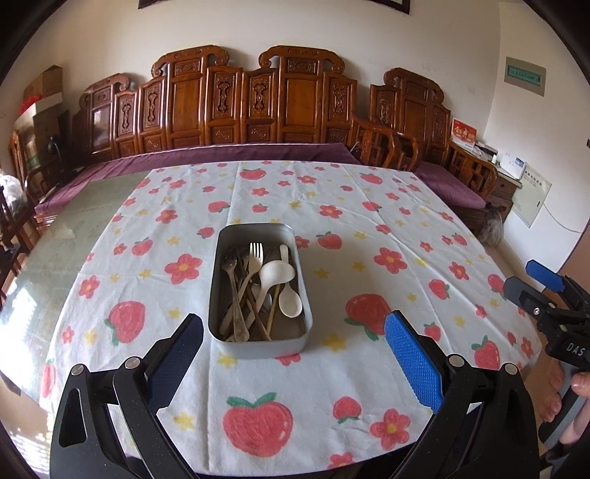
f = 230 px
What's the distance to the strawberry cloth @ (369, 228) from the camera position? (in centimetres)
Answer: 48.6 centimetres
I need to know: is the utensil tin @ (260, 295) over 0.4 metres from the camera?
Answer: no
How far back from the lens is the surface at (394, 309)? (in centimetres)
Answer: 33.3 centimetres
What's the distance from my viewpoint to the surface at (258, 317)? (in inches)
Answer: 11.6 inches
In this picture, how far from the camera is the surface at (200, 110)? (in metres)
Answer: 1.096 metres
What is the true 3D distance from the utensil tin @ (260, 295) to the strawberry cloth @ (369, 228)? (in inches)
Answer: 11.7 inches
